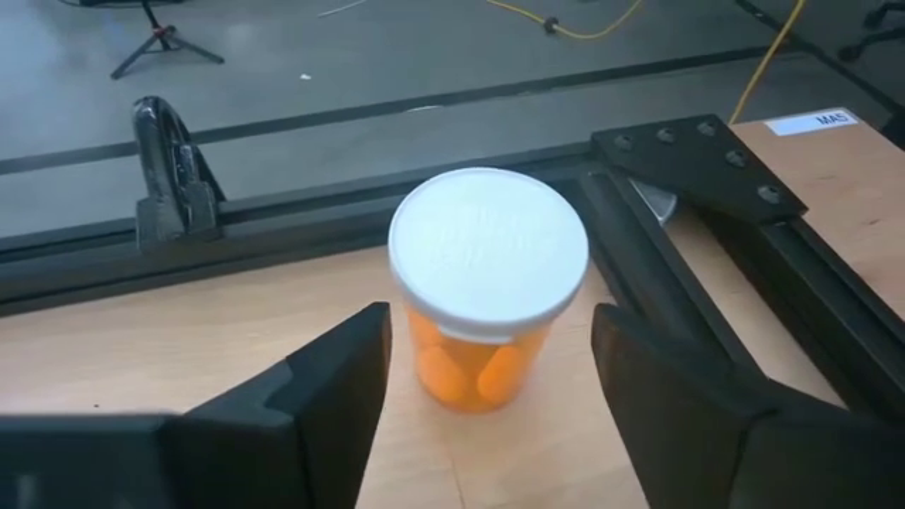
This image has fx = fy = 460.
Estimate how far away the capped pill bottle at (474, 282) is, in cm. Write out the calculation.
Actual span ≈ 4.3 cm
Edge pixels: (389, 232), (549, 327)
Apparent span = √((549 - 389)² + (327 - 232)²) = 186 px
Depth = focal length · actual span / apparent span = 460 · 4.3 / 186 = 10.6 cm
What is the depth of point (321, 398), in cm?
6.5
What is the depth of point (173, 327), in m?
0.163
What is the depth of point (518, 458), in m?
0.138
